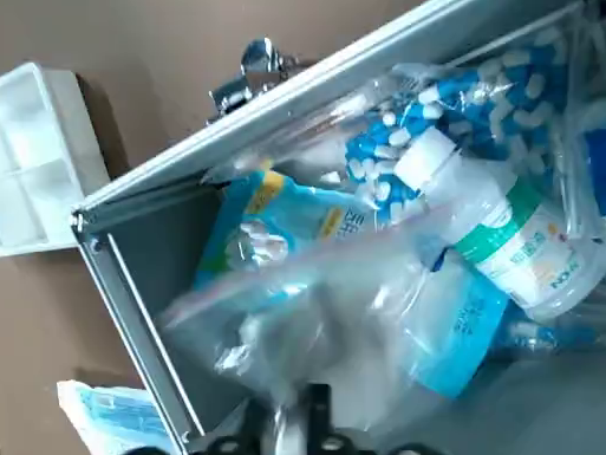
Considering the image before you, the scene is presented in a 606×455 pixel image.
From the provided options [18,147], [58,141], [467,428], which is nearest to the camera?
[467,428]

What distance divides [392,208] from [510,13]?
102 millimetres

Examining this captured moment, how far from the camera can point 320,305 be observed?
197mm

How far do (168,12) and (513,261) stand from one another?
0.893 ft

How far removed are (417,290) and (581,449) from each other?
3.47 inches

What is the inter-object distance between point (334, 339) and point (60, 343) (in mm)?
446

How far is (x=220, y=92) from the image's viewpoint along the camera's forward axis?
0.165 meters

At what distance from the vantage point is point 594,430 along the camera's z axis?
16.0cm

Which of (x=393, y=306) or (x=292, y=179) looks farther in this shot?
(x=292, y=179)

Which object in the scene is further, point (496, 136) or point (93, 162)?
point (93, 162)

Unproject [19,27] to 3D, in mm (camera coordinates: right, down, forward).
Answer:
(-238, -168, 396)

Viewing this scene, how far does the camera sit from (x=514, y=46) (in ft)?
0.667

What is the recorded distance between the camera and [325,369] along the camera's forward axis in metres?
0.171

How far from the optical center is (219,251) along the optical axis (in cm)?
28.2

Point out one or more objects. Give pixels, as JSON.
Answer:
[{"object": "clear packet", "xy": [293, 326]}]

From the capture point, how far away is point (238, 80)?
0.530 ft

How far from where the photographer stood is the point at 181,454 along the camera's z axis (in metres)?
0.246

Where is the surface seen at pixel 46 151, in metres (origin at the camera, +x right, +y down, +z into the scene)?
(-0.233, -0.069, 0.425)
